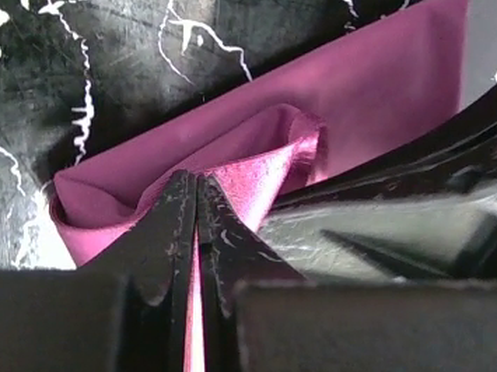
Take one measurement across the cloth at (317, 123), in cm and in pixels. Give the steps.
Real size: about 13.9 cm
Opposite edges: (65, 244), (462, 55)
Apparent size = sqrt((462 - 65)^2 + (244 - 55)^2) = 440 px
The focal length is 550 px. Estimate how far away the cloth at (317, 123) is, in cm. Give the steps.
Depth = focal length * real size / apparent size = 550 * 13.9 / 440 = 17.4 cm
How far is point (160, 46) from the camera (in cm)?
15.0
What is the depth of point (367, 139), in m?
0.185
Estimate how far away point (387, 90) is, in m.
0.183
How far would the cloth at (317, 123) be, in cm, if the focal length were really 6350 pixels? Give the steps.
Depth = focal length * real size / apparent size = 6350 * 13.9 / 440 = 200.6 cm
